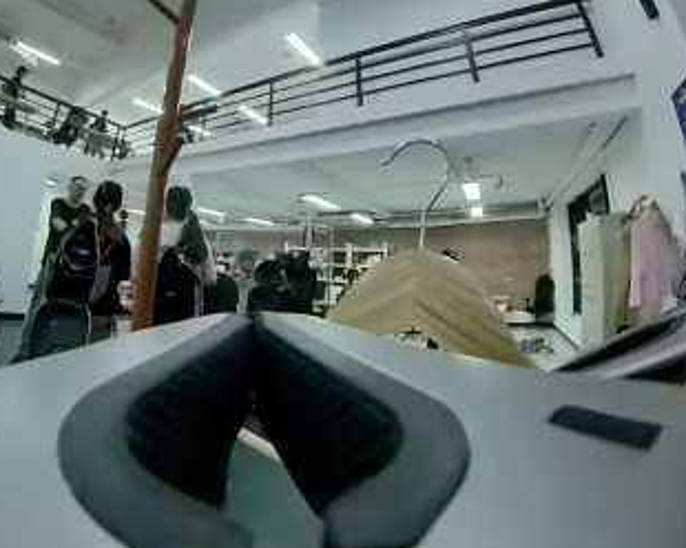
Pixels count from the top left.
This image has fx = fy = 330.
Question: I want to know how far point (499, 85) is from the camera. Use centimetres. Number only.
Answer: 316.8

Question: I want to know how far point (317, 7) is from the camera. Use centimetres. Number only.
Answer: 452.4

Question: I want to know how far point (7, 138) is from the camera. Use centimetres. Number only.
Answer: 291.2

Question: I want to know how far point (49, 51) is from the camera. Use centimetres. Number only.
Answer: 445.5

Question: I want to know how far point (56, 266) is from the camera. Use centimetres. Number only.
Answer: 148.4

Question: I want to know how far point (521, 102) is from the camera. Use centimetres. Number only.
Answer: 325.6

